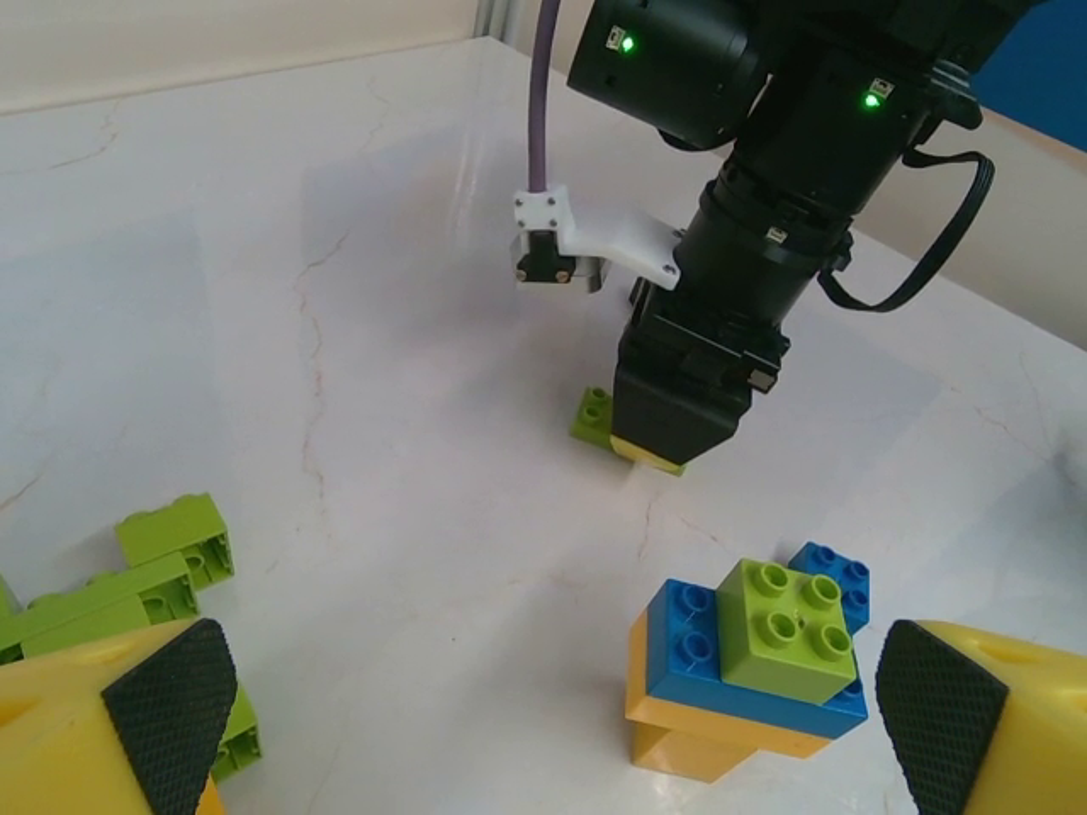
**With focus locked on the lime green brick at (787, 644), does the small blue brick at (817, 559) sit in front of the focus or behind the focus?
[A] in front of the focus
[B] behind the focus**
[B] behind the focus

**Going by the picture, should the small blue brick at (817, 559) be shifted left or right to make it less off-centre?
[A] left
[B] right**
[A] left

